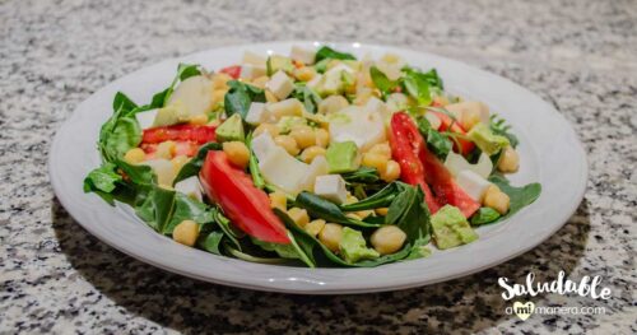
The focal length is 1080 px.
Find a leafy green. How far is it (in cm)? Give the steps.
Pixel: (326, 210)
Endpoints: (297, 198), (376, 226)
Size in the image = √((376 − 297)² + (226 − 198)²) = 84 px
Real size ≈ 4.1 cm
Depth = focal length × real size ÷ size in the image = 1080 × 4.1 ÷ 84 = 52.7 cm
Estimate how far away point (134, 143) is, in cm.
60.0
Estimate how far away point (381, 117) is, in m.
0.595
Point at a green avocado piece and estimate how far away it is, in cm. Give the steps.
Pixel: (451, 228)
Endpoints: (436, 212), (465, 243)
Size in the image = √((465 − 436)² + (243 − 212)²) = 42 px
Real size ≈ 2.1 cm
Depth = focal length × real size ÷ size in the image = 1080 × 2.1 ÷ 42 = 54.0 cm
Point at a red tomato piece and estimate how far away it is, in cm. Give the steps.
Pixel: (241, 199)
Endpoints: (205, 158), (282, 243)
Size in the image = √((282 − 205)² + (243 − 158)²) = 115 px
Real size ≈ 5.6 cm
Depth = focal length × real size ÷ size in the image = 1080 × 5.6 ÷ 115 = 52.6 cm
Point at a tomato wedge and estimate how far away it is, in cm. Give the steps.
Pixel: (410, 154)
Endpoints: (395, 114), (431, 212)
Size in the image = √((431 − 395)² + (212 − 114)²) = 104 px
Real size ≈ 5.6 cm
Depth = focal length × real size ÷ size in the image = 1080 × 5.6 ÷ 104 = 58.2 cm
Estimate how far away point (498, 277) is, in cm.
52.9
